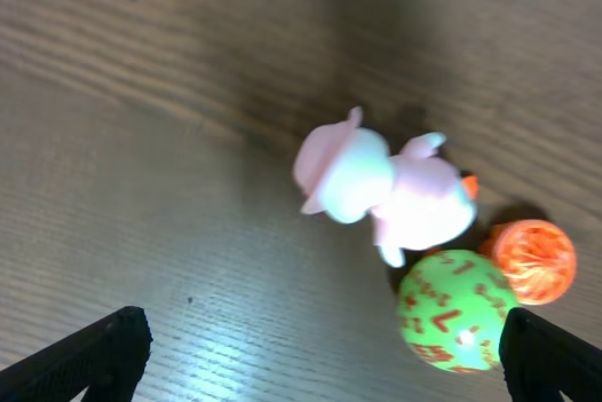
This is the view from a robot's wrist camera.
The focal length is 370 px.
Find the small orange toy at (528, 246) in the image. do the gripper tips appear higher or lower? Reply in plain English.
In the image, the gripper tips appear lower than the small orange toy at (528, 246).

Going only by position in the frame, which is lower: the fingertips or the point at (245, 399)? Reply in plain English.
The point at (245, 399) is lower in the frame.

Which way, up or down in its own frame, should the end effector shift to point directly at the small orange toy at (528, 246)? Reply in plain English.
The gripper should go down.

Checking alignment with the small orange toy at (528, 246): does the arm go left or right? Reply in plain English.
Looks like right.

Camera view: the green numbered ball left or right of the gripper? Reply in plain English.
Easy: right.

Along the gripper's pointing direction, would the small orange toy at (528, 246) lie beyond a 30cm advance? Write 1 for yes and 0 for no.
0

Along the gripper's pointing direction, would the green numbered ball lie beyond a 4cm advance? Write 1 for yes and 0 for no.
1

